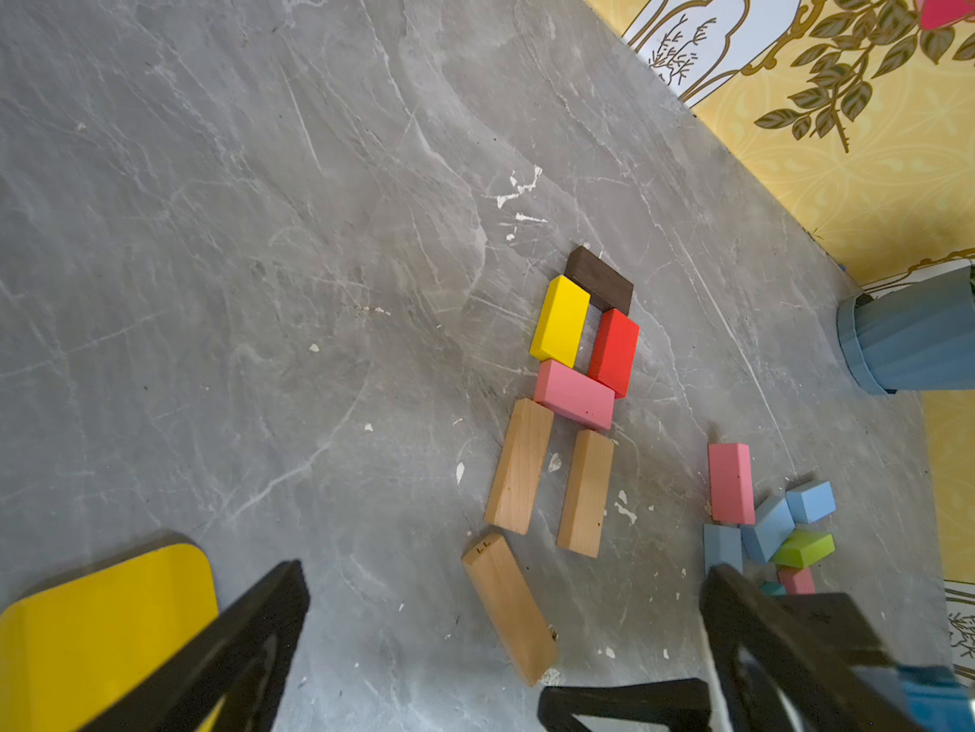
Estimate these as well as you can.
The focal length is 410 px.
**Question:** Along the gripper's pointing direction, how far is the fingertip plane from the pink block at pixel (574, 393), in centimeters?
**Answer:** The pink block at pixel (574, 393) is 18.2 centimeters ahead.

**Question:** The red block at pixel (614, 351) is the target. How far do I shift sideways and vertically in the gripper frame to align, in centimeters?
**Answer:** To line the gripper up with the red block at pixel (614, 351) in its own frame, it should move 9.1 centimeters to the right and 5.2 centimeters down.

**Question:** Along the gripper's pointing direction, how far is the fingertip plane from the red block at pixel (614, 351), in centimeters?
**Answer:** The red block at pixel (614, 351) is 22.0 centimeters ahead.

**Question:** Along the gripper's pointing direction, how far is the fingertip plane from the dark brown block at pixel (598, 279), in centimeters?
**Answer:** The dark brown block at pixel (598, 279) is 25.1 centimeters ahead.

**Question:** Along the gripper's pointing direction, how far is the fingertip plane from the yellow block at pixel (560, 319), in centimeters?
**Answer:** The yellow block at pixel (560, 319) is 21.0 centimeters ahead.

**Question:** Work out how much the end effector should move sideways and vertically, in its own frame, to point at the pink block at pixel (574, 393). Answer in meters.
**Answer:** The sideways and vertical offset from the gripper's axis to the pink block at pixel (574, 393) is 0.054 meters to the right and 0.064 meters down.

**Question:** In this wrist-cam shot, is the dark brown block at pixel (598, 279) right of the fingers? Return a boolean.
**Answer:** True

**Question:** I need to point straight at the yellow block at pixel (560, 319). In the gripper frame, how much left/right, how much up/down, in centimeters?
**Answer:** To center the yellow block at pixel (560, 319) on the tool axis, the gripper moves 4.6 centimeters to the right and 2.4 centimeters down.

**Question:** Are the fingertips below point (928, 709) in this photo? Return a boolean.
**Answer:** False.

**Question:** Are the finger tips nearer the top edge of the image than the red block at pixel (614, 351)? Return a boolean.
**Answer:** False.

